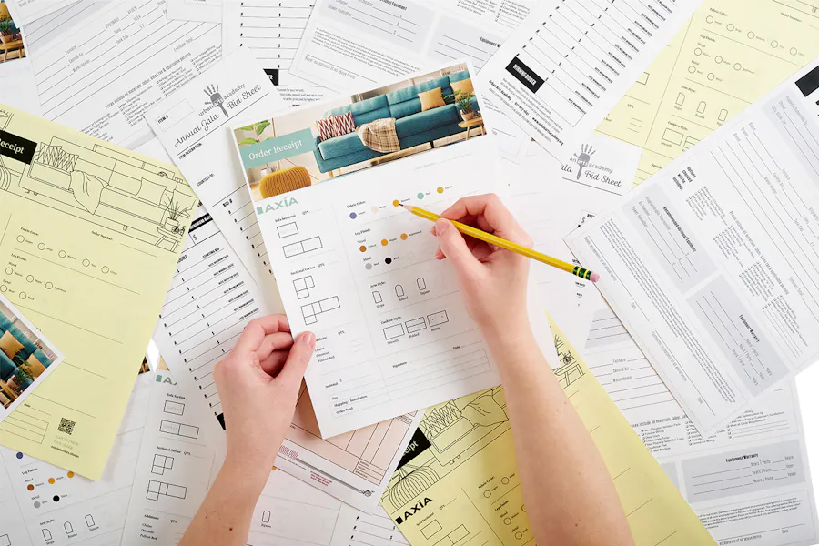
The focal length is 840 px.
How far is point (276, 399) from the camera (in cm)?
71.1
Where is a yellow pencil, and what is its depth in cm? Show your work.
Pixel: (509, 245)
Edge pixels: (401, 205), (598, 279)
Span in the image = sqrt((598 - 401)^2 + (279 - 205)^2) = 210 px
Actual span ≈ 17.7 cm
Distance from the camera = focal length * actual span / span in the image = 840 * 17.7 / 210 = 70.8 cm
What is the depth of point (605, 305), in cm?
77.3
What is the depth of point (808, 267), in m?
0.768
